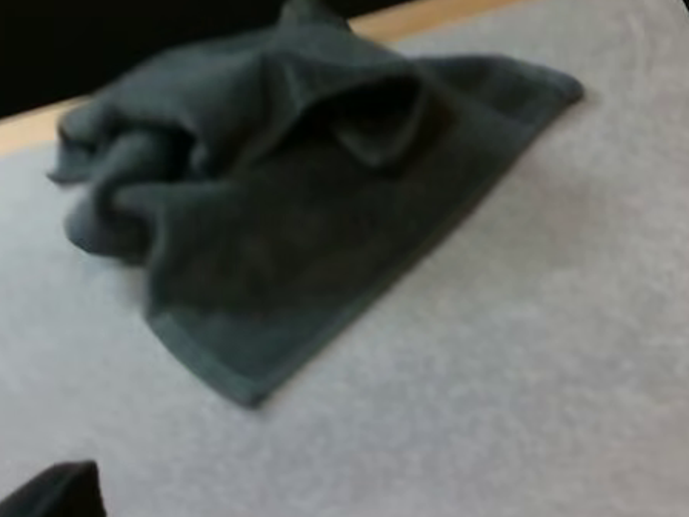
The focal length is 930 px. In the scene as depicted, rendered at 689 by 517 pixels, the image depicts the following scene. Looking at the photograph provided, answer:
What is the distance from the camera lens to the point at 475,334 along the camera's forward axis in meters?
0.455

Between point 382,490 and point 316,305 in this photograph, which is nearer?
point 382,490

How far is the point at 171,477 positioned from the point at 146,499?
0.015m

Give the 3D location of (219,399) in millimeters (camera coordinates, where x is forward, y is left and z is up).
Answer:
(480, 64, -72)

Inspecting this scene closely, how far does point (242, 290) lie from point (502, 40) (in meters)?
0.281

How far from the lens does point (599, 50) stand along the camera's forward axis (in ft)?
2.057

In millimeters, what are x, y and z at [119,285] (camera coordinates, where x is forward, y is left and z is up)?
(589, 141, -17)

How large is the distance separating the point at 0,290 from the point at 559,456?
404 millimetres

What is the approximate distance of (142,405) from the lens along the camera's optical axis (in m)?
0.496

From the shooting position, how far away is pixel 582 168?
1.742ft

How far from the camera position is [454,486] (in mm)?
391

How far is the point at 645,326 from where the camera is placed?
1.396 ft

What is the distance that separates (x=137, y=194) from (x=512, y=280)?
0.230 metres

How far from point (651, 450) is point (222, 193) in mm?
282

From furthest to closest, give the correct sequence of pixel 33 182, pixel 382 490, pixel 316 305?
pixel 33 182
pixel 316 305
pixel 382 490

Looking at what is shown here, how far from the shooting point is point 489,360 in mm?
440

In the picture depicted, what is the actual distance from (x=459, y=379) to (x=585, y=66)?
272 millimetres

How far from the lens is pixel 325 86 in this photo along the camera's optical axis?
0.542m

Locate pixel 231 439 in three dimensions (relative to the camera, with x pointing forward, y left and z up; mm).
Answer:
(456, 55, -88)

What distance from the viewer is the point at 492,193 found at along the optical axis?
539 mm

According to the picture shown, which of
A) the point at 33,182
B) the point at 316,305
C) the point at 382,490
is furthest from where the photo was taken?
the point at 33,182

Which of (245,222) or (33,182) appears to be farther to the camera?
(33,182)
